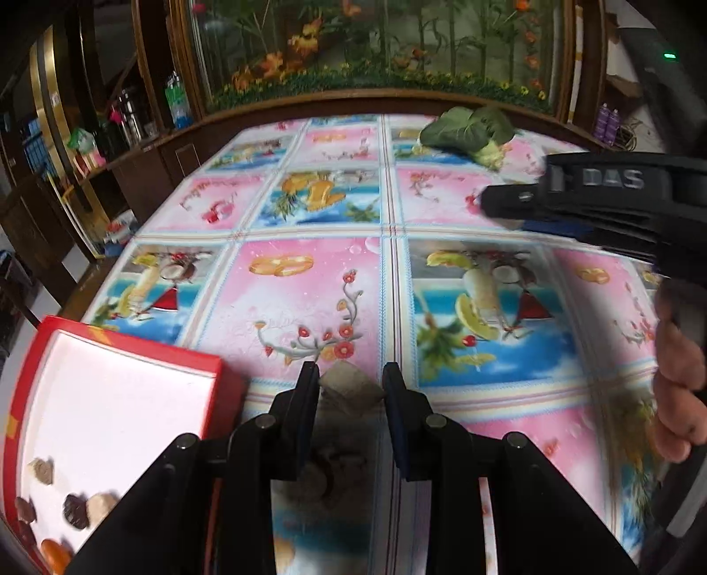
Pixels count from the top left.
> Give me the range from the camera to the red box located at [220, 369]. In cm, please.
11.4 centimeters
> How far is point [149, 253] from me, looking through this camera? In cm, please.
23.2 centimeters
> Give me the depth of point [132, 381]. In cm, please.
13.5 centimeters
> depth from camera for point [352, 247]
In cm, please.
22.0 centimeters
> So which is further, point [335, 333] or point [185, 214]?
Point [185, 214]
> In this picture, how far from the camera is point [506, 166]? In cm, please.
32.9 centimeters
